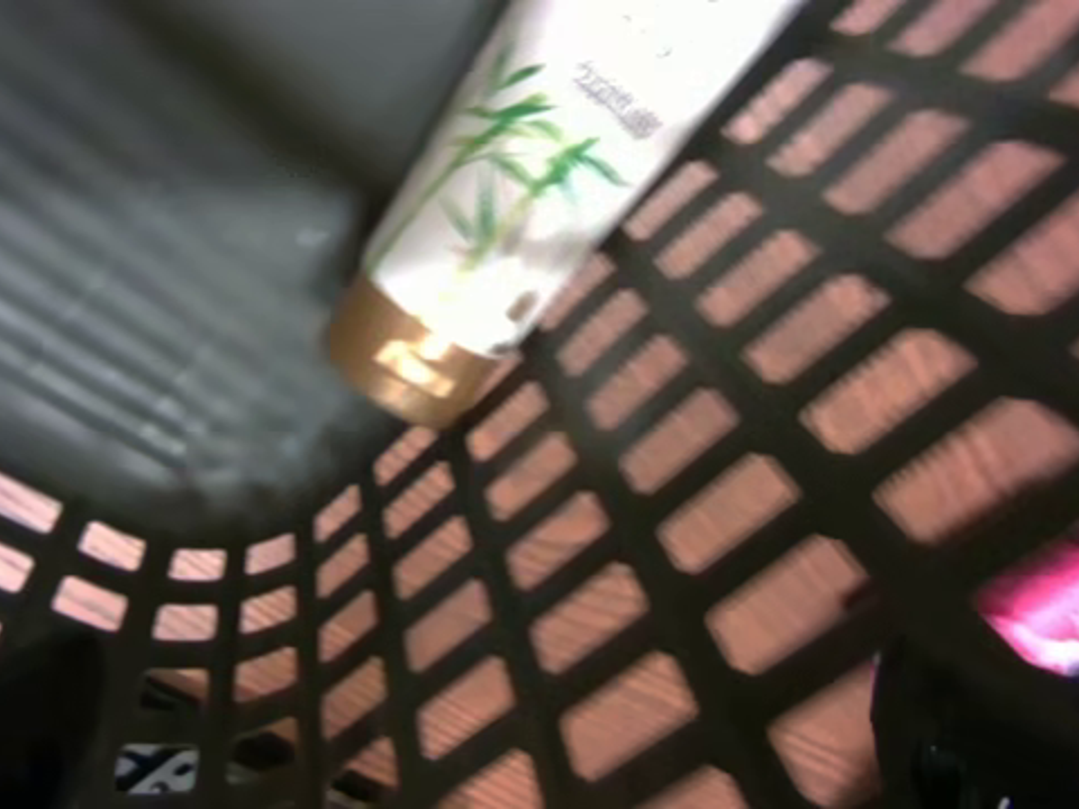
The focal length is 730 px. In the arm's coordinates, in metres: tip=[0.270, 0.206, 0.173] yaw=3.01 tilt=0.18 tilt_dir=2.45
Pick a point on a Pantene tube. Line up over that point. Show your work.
Pantene tube: at (601, 77)
Where the gripper would land: (407, 312)
Gap right in the picture ≈ 0.048 m
Gap up in the picture ≈ 0.054 m
Picture right, in the arm's axes = (cos(yaw), sin(yaw)) = (cos(3.01), sin(3.01)) = (-0.991, 0.131)
Picture up, in the arm's axes = (-sin(yaw), cos(yaw)) = (-0.131, -0.991)
Move = gap right * picture right + gap up * picture up = 0.048 * (-0.991, 0.131) + 0.054 * (-0.131, -0.991) = (-0.055, -0.047) m
Goal = tip + move = (0.270, 0.206) + (-0.055, -0.047) = (0.215, 0.159) m
Distance to move = sqrt((-0.055)^2 + (-0.047)^2) = 0.072 m
Lined up before moving (within 0.02 m)? 0.072 >= 0.02, so no
